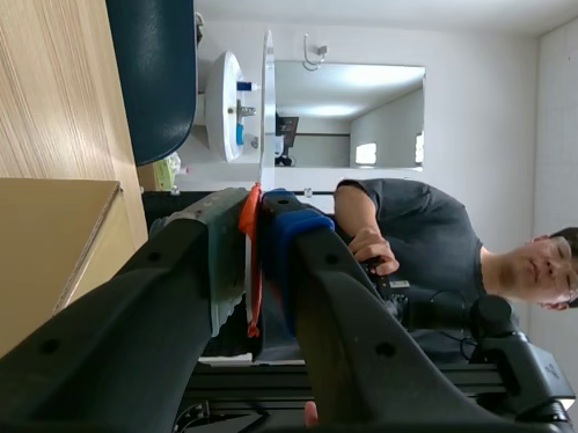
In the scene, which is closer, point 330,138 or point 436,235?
point 436,235

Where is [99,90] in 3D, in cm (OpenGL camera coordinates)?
(-18.5, 12.3, -43.9)

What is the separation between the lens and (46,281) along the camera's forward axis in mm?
149

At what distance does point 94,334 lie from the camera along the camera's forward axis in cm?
6.6

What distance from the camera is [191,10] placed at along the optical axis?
1.811 feet

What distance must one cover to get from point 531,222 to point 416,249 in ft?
6.82

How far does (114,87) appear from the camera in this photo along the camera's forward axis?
48.1 cm

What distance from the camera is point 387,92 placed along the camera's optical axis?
280.8 cm

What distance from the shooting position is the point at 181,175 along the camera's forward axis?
244.3 cm

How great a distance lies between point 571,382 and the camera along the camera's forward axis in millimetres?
2458

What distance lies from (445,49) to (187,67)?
246.0 cm

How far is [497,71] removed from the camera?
2.67 meters

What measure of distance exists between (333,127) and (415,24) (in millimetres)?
788

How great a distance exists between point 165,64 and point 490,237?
266.9 cm

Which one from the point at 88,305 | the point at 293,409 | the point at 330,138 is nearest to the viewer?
the point at 88,305

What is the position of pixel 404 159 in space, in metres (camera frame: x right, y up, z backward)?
(0.744, 0.369, -2.883)

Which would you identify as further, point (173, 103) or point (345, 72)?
point (345, 72)

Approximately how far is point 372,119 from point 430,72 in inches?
18.28

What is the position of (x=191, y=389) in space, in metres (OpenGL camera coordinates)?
(-0.179, -0.320, -0.855)

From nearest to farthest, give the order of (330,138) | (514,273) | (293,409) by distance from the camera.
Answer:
(293,409)
(514,273)
(330,138)

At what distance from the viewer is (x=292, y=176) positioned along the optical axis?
2.77m

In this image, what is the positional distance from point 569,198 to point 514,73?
2.704ft

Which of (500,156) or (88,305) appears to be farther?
(500,156)
